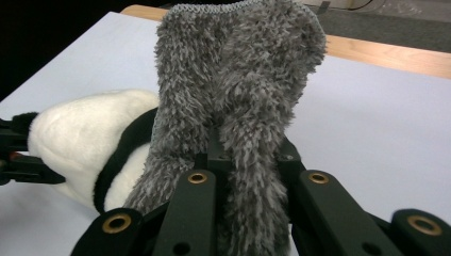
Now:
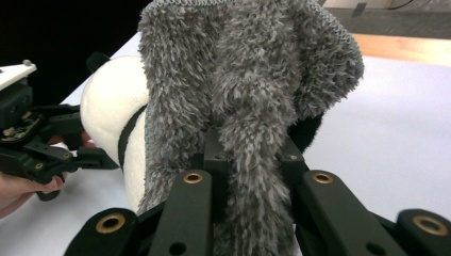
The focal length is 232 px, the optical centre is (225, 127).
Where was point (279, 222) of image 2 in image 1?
moved
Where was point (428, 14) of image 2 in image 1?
[380, 17]
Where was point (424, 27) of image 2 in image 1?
[377, 28]
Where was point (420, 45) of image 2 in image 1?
[366, 47]
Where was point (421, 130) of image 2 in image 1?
[362, 120]
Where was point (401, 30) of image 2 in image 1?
[358, 30]
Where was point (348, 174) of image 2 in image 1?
[303, 157]
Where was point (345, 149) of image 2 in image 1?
[301, 136]
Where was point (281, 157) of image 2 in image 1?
on the gripper
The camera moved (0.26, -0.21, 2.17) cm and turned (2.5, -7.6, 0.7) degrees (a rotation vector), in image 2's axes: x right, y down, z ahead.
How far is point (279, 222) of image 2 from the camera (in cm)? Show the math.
Same point in image 1: it moved, so can't triangulate
Depth by eye ≈ 7.2 cm
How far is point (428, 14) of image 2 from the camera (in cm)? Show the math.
Same point in image 1: (380, 17)
Lens distortion: small
With the camera's turn undone = (380, 17) rotated by (-2.5, 7.6, -0.7) degrees = (424, 16)
Parallax in x = 424 − 428 = -4 px, too small to triangulate
Depth by eye ≈ 118.0 cm
